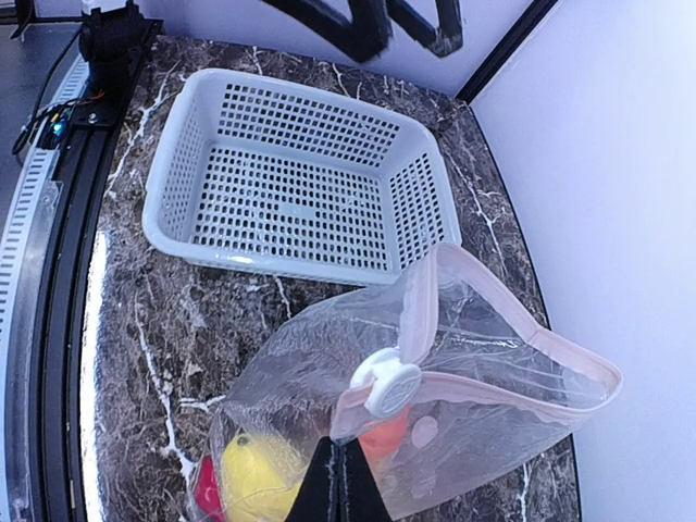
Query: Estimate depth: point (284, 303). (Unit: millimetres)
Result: That's 430 mm.
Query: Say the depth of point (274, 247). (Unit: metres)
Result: Roughly 0.451 m from the viewpoint.
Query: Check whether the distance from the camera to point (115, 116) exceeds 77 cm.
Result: No.
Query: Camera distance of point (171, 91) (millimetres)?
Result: 501 mm.
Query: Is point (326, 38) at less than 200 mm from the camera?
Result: Yes.
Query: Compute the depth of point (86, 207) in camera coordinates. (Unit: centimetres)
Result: I'd say 38.0 cm.
